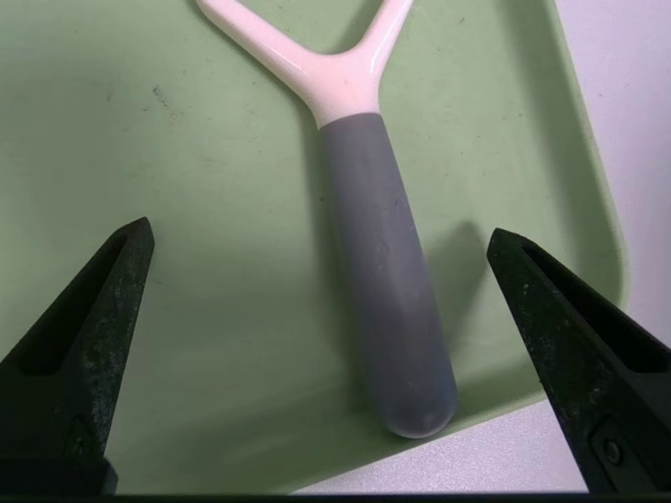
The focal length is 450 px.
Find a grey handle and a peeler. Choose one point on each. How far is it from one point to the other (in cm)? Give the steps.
Grey handle: at (412, 386), depth ≈ 11.5 cm
Peeler: at (333, 79), depth ≈ 11.6 cm
Gap across the image ≈ 8.2 cm
Depth gap = 11.6 - 11.5 = 0.1 cm
Straight-line distance = √(gap across the image² + depth gap²) = √(8.2² + 0.1²) = 8.2 cm
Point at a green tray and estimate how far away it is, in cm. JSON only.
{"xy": [51, 119], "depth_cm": 12.4}
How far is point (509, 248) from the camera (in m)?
0.11
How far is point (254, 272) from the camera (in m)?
0.13
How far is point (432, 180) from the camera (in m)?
0.13
